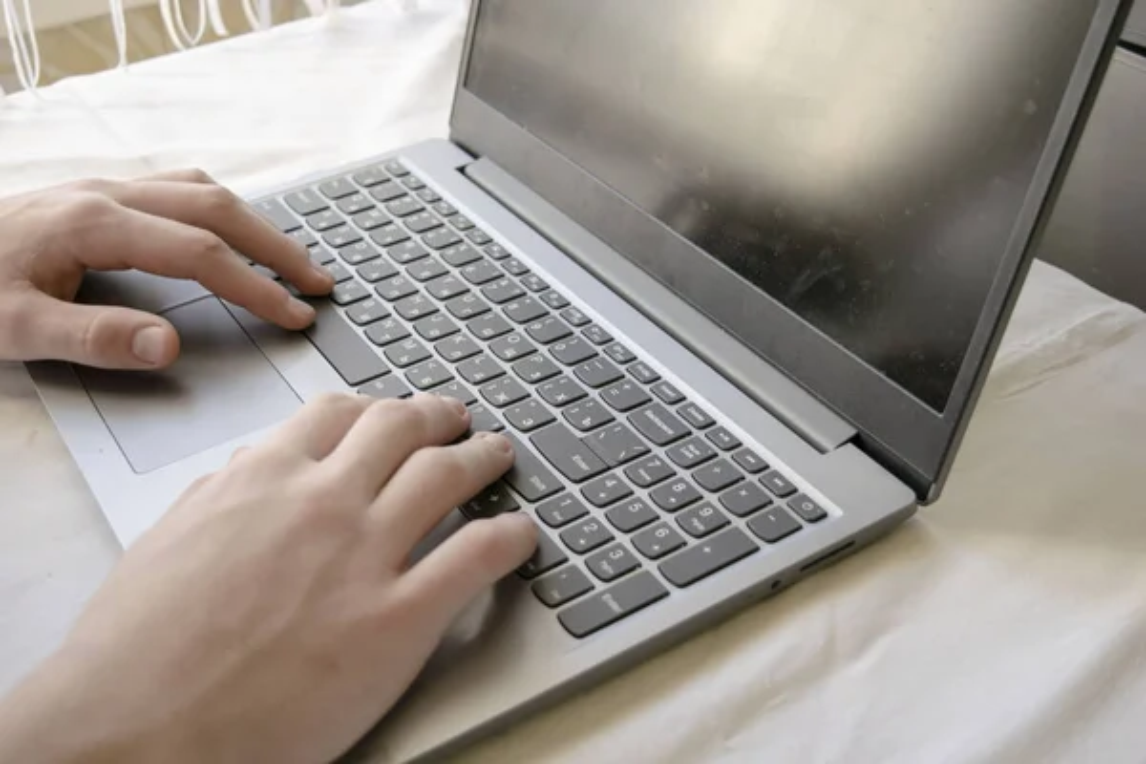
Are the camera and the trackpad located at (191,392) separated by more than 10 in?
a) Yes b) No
a) Yes
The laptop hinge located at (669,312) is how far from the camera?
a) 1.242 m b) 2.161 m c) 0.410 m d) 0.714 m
d) 0.714 m
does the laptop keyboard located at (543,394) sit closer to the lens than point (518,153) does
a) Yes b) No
a) Yes
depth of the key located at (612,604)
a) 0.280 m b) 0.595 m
b) 0.595 m
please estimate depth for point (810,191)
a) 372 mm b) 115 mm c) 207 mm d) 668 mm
d) 668 mm
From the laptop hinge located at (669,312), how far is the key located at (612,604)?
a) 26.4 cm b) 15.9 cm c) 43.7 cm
b) 15.9 cm
